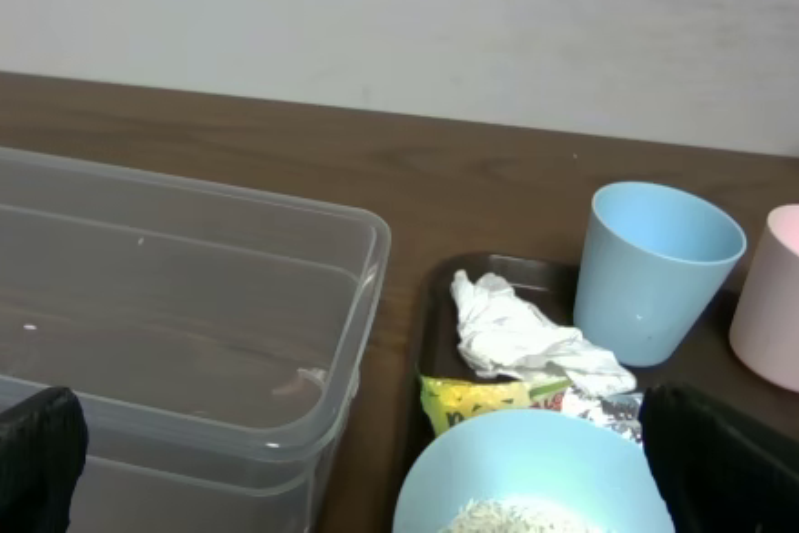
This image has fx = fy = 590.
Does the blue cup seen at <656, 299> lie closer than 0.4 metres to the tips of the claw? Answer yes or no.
yes
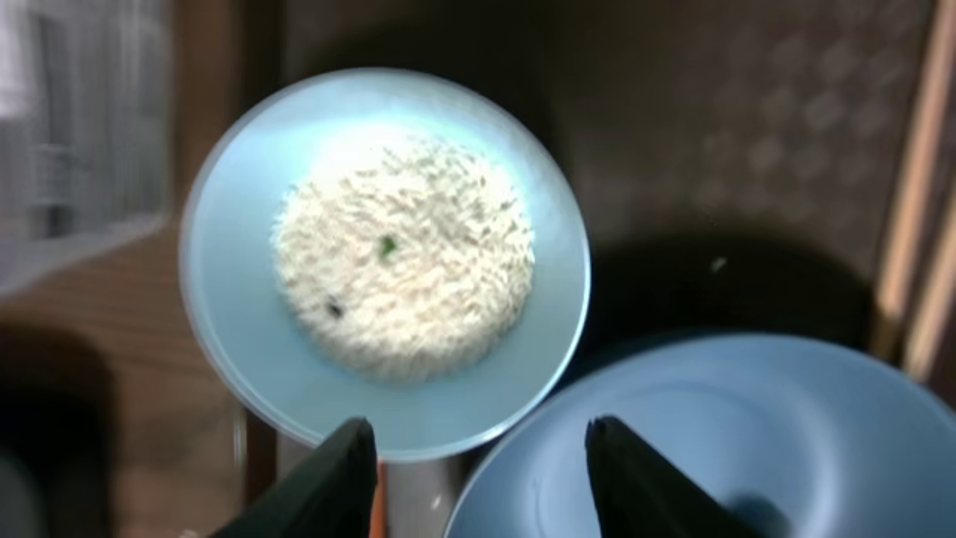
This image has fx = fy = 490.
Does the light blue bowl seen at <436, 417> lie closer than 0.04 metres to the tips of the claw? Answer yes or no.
no
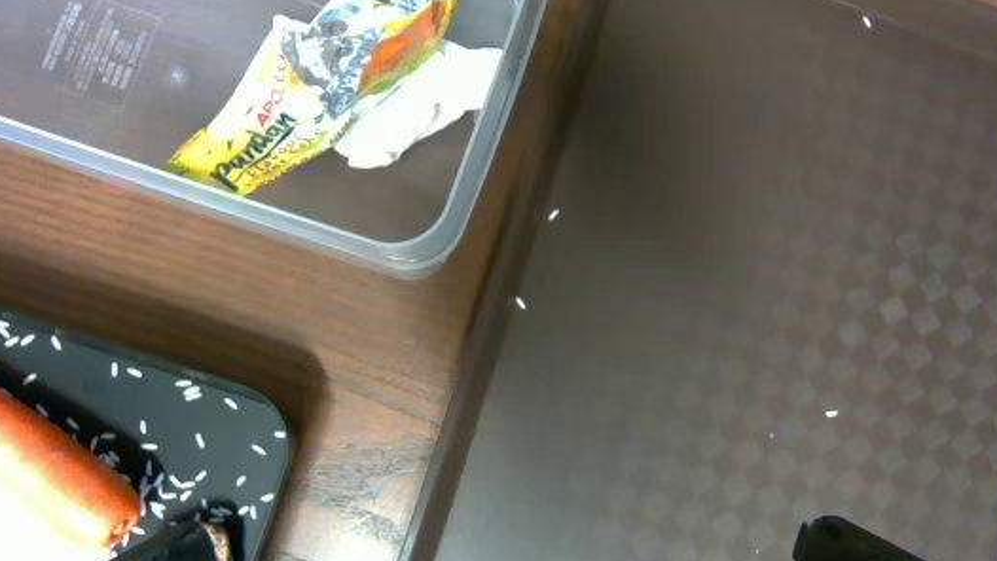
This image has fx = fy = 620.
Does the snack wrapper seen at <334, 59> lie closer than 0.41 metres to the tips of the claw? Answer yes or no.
yes
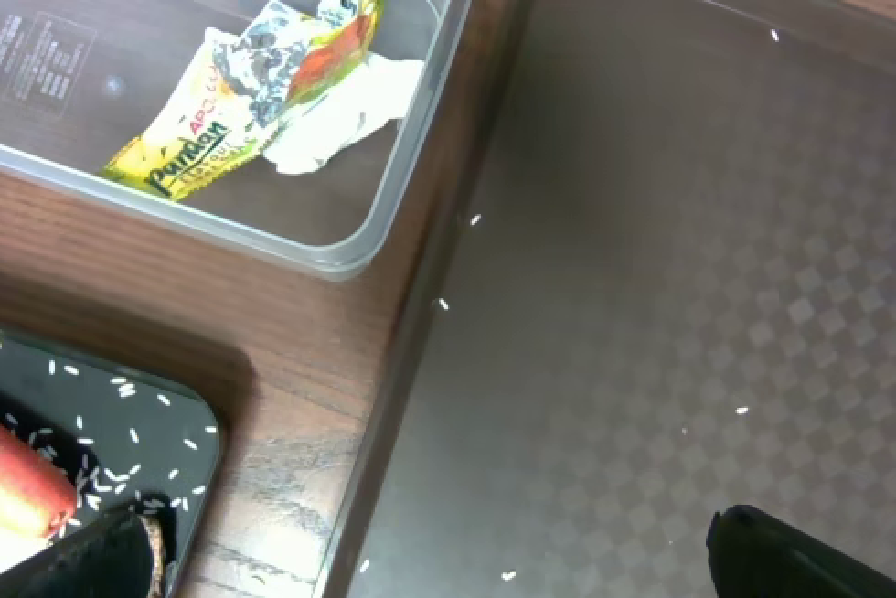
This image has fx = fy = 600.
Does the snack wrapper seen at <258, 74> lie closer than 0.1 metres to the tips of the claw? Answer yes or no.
no
